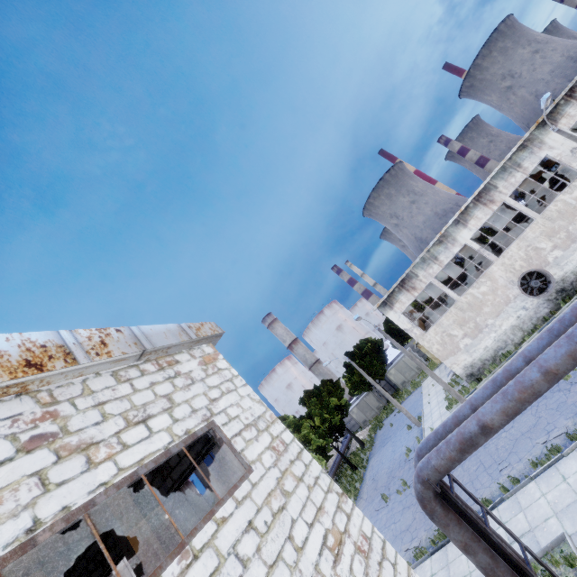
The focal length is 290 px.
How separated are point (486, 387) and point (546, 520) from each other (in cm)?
696

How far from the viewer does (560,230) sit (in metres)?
21.4

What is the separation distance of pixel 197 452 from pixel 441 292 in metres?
26.5

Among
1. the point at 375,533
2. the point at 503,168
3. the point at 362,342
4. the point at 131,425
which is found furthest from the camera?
the point at 362,342

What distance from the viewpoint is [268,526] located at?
4.03 m

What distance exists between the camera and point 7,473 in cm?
286

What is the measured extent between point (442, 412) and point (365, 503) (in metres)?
10.1

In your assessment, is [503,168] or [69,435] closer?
[69,435]

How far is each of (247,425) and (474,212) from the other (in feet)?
84.6

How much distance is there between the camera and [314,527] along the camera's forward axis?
4.46 metres

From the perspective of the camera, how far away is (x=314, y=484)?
5160 mm

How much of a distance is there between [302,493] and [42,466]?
146 inches

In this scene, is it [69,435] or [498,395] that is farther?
[498,395]

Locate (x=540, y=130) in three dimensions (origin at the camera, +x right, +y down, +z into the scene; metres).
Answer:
(19.08, -11.98, 21.84)

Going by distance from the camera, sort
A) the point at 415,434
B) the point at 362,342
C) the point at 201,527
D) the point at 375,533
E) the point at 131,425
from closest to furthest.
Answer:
the point at 201,527, the point at 131,425, the point at 375,533, the point at 415,434, the point at 362,342

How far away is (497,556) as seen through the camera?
7066 millimetres

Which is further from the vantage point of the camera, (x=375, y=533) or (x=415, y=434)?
(x=415, y=434)

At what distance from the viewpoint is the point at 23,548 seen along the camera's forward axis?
8.38ft

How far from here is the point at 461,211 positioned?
23.6 meters

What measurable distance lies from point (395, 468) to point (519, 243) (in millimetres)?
20836

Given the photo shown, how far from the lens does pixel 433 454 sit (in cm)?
754

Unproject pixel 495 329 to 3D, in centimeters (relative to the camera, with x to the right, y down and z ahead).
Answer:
(1650, 327, 2300)

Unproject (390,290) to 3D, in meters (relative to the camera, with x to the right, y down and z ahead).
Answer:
(9.14, 0.20, 25.78)
